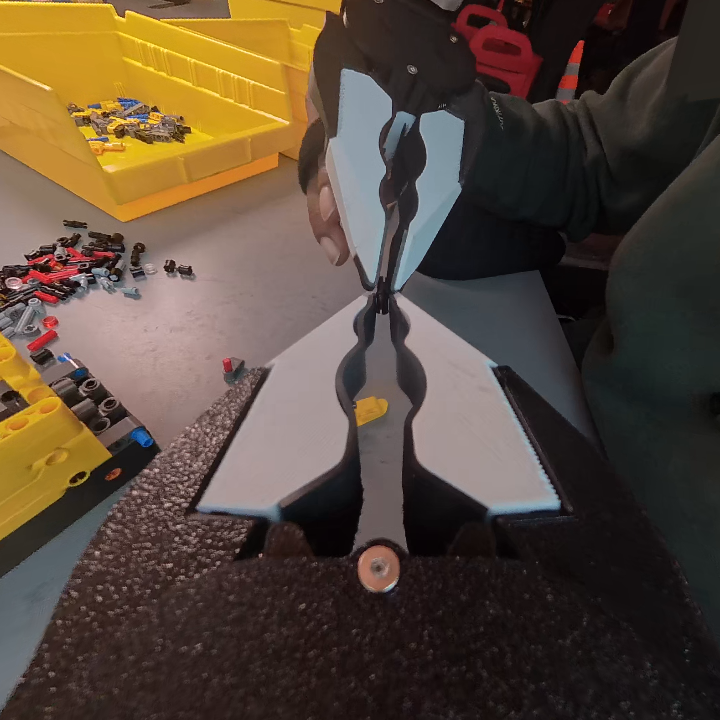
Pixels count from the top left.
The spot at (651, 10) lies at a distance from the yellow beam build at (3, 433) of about 429.3 centimetres.
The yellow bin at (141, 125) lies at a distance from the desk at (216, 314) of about 34.8 centimetres.
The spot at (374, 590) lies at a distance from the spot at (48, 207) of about 42.2 centimetres.
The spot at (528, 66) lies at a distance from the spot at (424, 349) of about 123.1 centimetres.
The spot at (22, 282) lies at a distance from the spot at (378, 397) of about 25.3 centimetres.
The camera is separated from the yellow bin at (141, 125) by 44.8 centimetres.
